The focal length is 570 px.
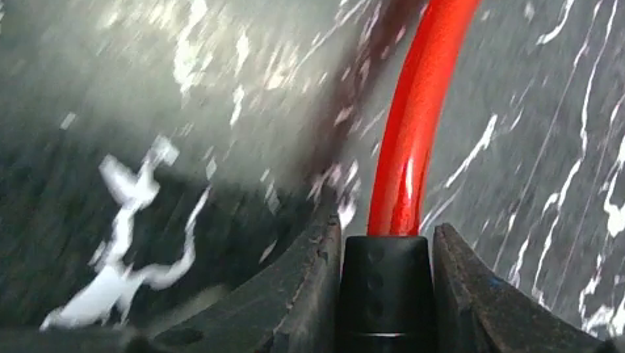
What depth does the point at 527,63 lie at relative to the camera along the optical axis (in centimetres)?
18.0

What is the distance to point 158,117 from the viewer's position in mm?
133

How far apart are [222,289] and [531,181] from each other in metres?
0.112

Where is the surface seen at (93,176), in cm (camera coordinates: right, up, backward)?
(-4.6, 0.0, -13.0)

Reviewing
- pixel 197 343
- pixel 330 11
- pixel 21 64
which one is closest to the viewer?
pixel 197 343

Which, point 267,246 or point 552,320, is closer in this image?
point 552,320

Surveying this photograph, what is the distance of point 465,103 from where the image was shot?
0.172 metres

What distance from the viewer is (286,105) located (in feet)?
0.479

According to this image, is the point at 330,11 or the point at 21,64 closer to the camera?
the point at 21,64

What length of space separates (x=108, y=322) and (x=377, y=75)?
0.298 feet

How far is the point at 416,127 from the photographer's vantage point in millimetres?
135

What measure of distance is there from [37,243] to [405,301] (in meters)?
0.079

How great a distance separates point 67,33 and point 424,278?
0.298ft

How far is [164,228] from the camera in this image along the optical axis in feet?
0.459

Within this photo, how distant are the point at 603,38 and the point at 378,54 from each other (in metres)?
0.098

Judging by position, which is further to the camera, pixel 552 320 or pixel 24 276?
pixel 24 276

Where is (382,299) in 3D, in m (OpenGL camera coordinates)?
(0.015, -0.027, -0.122)

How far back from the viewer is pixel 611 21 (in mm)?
193

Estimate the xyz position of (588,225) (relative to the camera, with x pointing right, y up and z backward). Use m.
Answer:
(0.111, -0.020, -0.214)

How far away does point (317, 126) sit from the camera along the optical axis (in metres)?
0.151

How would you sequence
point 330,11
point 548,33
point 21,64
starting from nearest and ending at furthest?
1. point 21,64
2. point 330,11
3. point 548,33

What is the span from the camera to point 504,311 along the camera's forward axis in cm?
8.4

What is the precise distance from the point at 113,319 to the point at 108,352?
0.111 meters
